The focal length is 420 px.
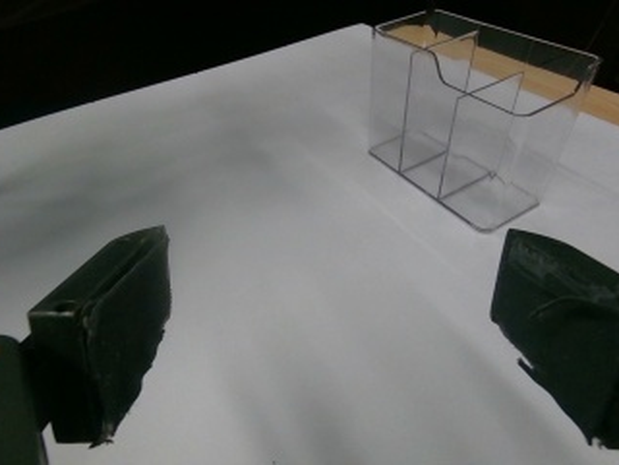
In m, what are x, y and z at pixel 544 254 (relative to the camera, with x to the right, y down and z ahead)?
(0.043, 0.004, 0.080)

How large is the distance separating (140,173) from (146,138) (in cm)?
5.9

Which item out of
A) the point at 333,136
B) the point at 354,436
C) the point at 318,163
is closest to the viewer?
the point at 354,436

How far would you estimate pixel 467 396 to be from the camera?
8.11 inches

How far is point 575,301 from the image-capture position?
73 mm

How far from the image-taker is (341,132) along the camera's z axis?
0.386 metres

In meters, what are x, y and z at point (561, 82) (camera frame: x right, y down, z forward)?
(0.147, -0.088, 0.252)

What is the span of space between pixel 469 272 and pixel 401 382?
0.087 meters

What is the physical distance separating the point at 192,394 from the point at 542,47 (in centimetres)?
28.1

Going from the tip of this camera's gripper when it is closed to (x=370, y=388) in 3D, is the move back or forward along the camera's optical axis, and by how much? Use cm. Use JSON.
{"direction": "forward", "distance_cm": 9.8}

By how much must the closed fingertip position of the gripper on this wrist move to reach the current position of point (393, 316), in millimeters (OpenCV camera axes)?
(44, 41, 128)

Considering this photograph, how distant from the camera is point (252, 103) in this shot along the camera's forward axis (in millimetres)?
439

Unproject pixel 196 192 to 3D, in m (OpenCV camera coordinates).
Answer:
(-0.091, -0.032, 0.334)

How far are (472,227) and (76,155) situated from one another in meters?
0.350

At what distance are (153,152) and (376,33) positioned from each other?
22.0cm

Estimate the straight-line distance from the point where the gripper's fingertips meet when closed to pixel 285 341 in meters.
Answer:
0.132

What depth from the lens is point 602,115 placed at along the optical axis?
1.361 feet

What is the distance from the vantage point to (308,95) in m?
0.443

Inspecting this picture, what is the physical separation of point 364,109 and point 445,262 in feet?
0.674

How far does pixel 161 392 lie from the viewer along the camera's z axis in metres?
0.214

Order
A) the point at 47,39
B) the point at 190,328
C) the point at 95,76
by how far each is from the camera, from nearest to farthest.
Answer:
the point at 190,328
the point at 47,39
the point at 95,76

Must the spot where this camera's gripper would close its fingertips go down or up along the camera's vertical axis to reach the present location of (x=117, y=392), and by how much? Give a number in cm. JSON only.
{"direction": "down", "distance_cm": 2.0}

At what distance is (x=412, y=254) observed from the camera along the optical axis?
0.897 feet

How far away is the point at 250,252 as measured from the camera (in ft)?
0.925

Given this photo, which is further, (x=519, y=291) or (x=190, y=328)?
(x=190, y=328)

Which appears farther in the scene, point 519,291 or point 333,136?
point 333,136

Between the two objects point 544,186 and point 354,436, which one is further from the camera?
point 544,186
